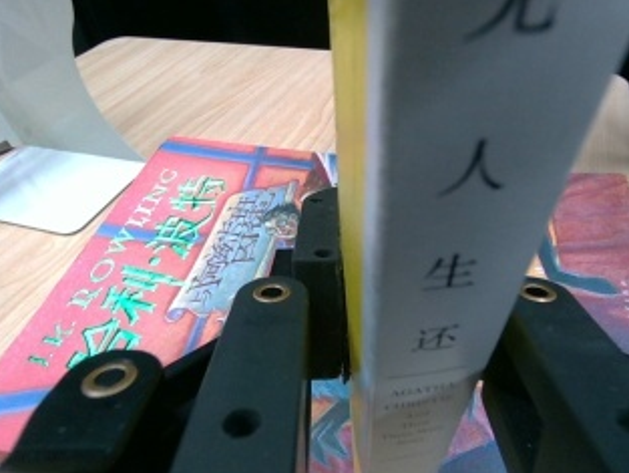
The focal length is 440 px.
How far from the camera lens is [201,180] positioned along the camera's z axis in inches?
9.15

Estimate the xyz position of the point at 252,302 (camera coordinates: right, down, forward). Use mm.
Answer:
(-10, 11, 75)

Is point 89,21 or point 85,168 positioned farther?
point 89,21

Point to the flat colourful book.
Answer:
[153, 238]

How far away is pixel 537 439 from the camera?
67 mm

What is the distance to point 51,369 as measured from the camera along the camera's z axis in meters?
0.167

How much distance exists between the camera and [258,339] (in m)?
0.066

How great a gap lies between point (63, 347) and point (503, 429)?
0.163 m

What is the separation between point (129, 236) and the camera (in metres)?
0.209

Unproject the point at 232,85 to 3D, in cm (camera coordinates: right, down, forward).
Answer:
(-8.1, -15.0, 44.2)

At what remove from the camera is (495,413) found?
0.077 meters

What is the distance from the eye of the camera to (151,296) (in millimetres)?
186

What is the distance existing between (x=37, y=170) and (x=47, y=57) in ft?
0.311

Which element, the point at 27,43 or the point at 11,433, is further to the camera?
the point at 27,43

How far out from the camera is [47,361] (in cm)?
16.9

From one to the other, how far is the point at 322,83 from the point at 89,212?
0.778 feet

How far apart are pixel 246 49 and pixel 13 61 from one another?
0.800 ft

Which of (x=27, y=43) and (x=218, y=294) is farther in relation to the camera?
(x=27, y=43)
